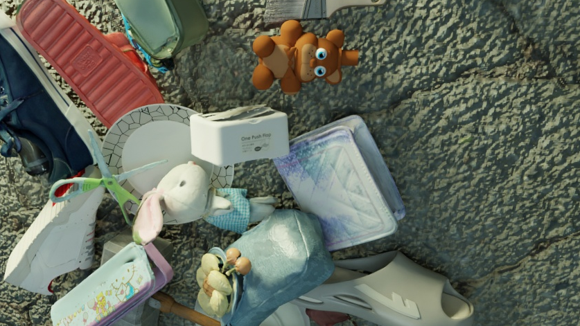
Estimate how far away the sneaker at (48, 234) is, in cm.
97.5
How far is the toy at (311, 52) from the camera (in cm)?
78.8
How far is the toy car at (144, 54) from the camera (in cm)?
83.9
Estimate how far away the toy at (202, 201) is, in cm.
86.2
